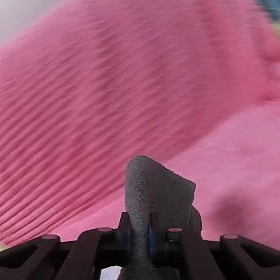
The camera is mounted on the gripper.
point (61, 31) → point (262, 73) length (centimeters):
42
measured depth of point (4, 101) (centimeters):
47
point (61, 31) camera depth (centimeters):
48
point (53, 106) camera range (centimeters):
48
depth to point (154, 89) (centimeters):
49
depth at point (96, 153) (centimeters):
50
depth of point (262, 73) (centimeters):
47
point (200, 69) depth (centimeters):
50
